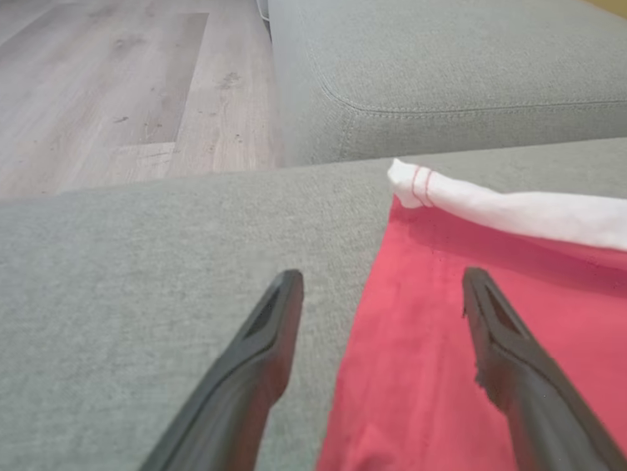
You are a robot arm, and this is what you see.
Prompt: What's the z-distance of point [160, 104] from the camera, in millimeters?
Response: Roughly 1204 millimeters

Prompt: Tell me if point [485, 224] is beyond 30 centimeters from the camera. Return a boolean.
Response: False

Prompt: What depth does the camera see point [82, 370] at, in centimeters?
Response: Roughly 13 centimeters

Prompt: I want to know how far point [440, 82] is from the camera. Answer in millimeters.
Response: Roughly 393 millimeters

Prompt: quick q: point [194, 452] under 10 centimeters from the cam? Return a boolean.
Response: True

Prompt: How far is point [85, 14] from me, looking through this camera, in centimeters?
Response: Roughly 195 centimeters

